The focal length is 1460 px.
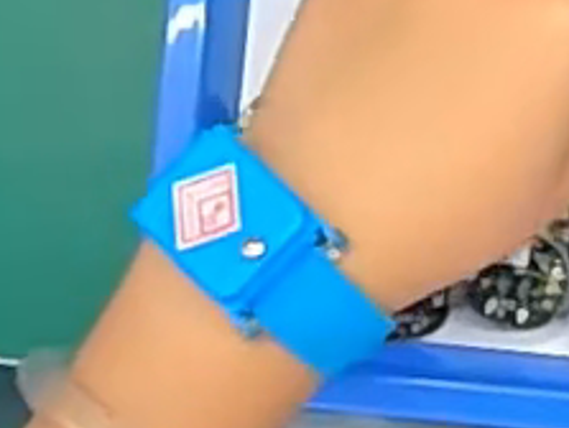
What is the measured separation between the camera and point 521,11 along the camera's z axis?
0.963 ft

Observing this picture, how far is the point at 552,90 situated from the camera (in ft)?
0.97

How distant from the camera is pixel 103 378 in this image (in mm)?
319

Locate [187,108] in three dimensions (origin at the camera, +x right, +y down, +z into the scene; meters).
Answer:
(-0.024, -0.027, 0.373)

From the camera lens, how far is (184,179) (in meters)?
0.30

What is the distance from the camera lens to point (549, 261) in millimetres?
371

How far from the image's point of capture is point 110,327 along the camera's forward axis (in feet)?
1.06

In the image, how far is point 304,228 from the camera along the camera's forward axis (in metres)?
0.30

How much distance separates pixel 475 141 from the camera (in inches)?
11.83

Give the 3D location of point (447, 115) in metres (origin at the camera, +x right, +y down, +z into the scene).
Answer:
(0.034, -0.020, 0.300)

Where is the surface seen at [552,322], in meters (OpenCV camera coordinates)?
(0.068, 0.028, 0.368)

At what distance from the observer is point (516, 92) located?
0.30m

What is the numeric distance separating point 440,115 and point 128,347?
0.273 ft

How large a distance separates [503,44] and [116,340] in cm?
10.4
